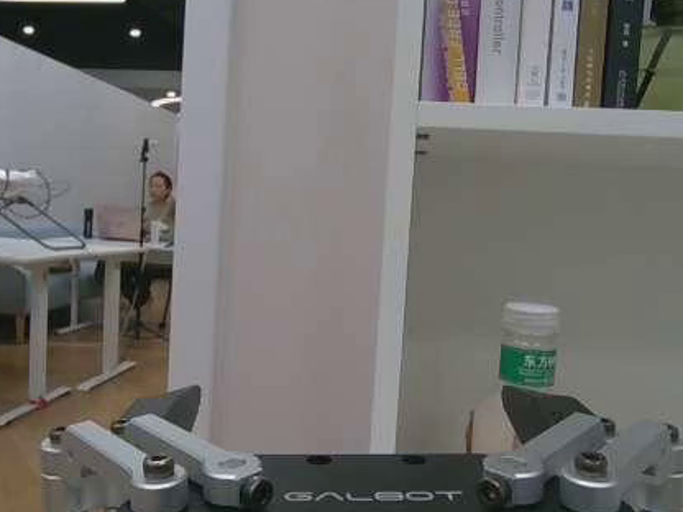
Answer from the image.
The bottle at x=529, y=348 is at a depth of 0.472 m.
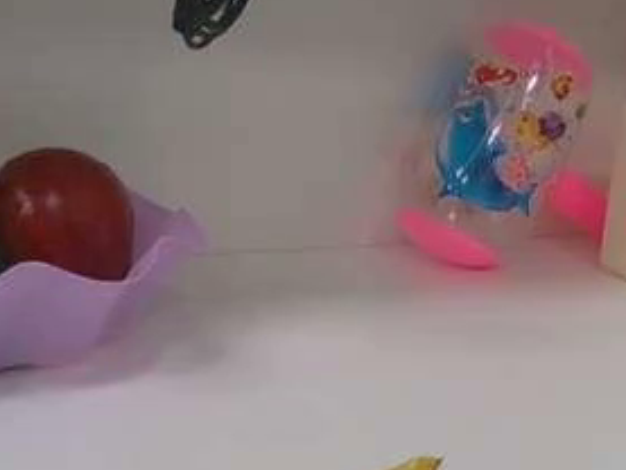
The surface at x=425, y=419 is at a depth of 0.387 m.
